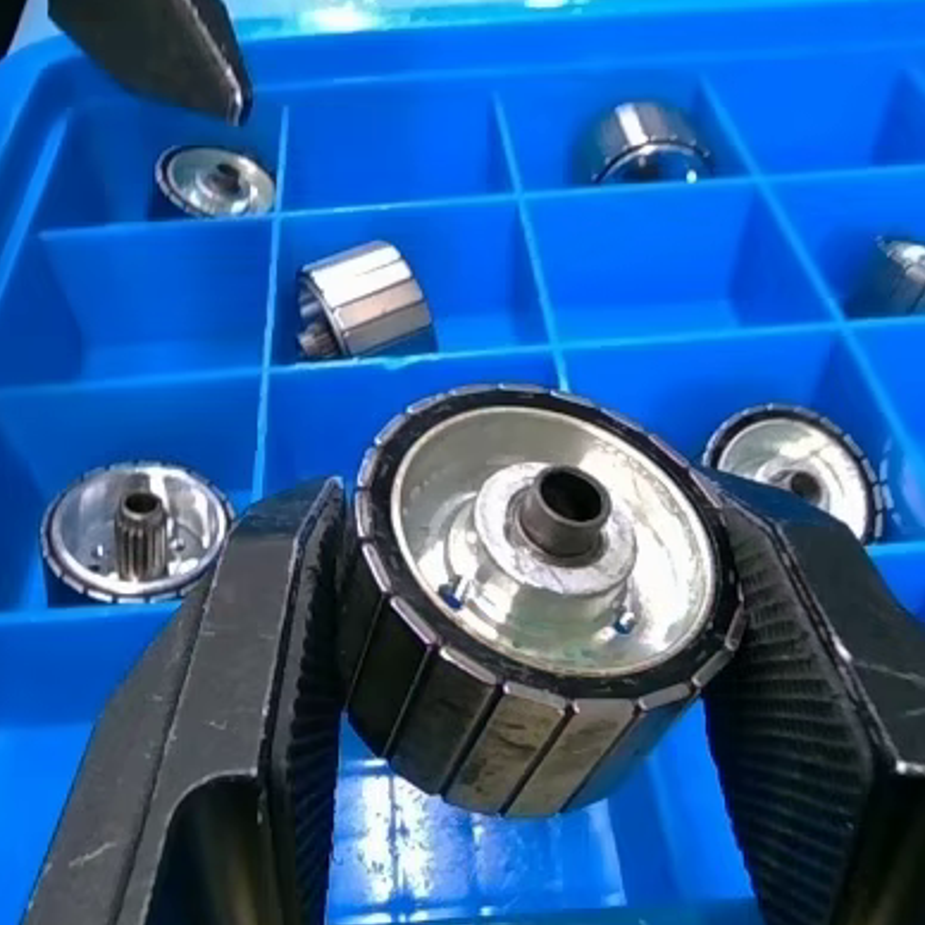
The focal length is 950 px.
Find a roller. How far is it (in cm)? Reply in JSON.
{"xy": [539, 590], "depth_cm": 7.6}
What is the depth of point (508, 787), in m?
0.081
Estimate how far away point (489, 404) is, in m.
0.094
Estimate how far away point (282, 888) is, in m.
0.063
